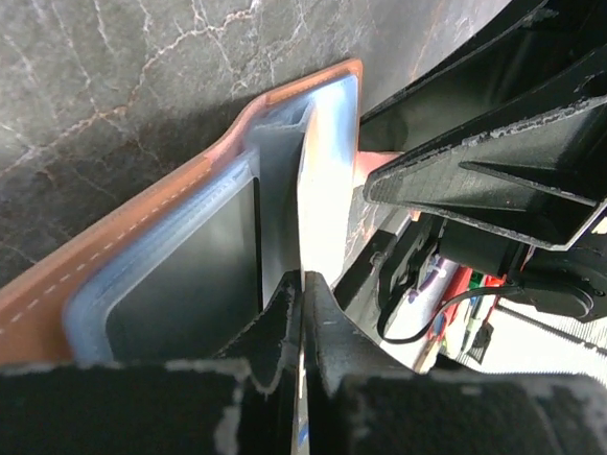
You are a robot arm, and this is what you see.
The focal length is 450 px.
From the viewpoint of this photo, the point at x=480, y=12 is 11.5in away.
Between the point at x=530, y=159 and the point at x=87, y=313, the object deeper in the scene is the point at x=530, y=159.
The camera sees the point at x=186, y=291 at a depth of 5.2in.
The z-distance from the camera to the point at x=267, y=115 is 5.4in.
